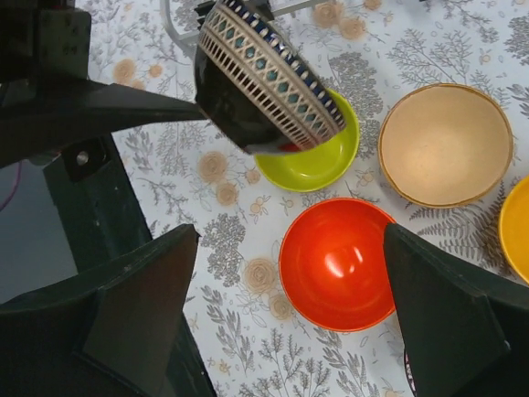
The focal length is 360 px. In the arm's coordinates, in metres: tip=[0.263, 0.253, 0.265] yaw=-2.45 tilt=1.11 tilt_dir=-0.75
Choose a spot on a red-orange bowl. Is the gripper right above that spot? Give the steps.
Red-orange bowl: pixel (332, 263)
Going straight down, the gripper lands at: (349, 250)
Offset right in the image ≈ -0.019 m
Offset up in the image ≈ -0.013 m
Image right, in the arm's axes = (cos(yaw), sin(yaw)) = (cos(-2.45), sin(-2.45)) = (-0.770, -0.638)
Image up, in the arm's axes = (-sin(yaw), cos(yaw)) = (0.638, -0.770)
Move = offset right · image right + offset up · image up = -0.019 · (-0.770, -0.638) + (-0.013) · (0.638, -0.770) = (0.006, 0.022) m
New position = tip + move = (0.263, 0.253) + (0.006, 0.022) = (0.269, 0.275) m
Distance to move = √(0.006² + 0.022²) = 0.023 m
Lined up (within 0.02 m)? 0.023 ≥ 0.02, so no
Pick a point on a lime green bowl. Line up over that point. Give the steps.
Lime green bowl: pixel (309, 171)
Going straight down, the gripper lands at: (349, 250)
Offset right in the image ≈ -0.046 m
Offset up in the image ≈ 0.089 m
Image right, in the arm's axes = (cos(yaw), sin(yaw)) = (cos(-2.45), sin(-2.45)) = (-0.770, -0.638)
Image up, in the arm's axes = (-sin(yaw), cos(yaw)) = (0.638, -0.770)
Move = offset right · image right + offset up · image up = -0.046 · (-0.770, -0.638) + 0.089 · (0.638, -0.770) = (0.092, -0.039) m
New position = tip + move = (0.263, 0.253) + (0.092, -0.039) = (0.355, 0.214) m
Distance to move = √(0.092² + (-0.039)²) = 0.100 m
Lined up to begin with (within 0.02 m)? 0.100 ≥ 0.02, so no
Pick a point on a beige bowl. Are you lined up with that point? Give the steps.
Beige bowl: pixel (445, 144)
Going straight down, the gripper lands at: (349, 250)
Offset right in the image ≈ 0.097 m
Offset up in the image ≈ 0.105 m
Image right, in the arm's axes = (cos(yaw), sin(yaw)) = (cos(-2.45), sin(-2.45)) = (-0.770, -0.638)
Image up, in the arm's axes = (-sin(yaw), cos(yaw)) = (0.638, -0.770)
Move = offset right · image right + offset up · image up = 0.097 · (-0.770, -0.638) + 0.105 · (0.638, -0.770) = (-0.008, -0.143) m
New position = tip + move = (0.263, 0.253) + (-0.008, -0.143) = (0.255, 0.110) m
Distance to move = √((-0.008)² + (-0.143)²) = 0.143 m
Lined up (within 0.02 m)? 0.143 ≥ 0.02, so no
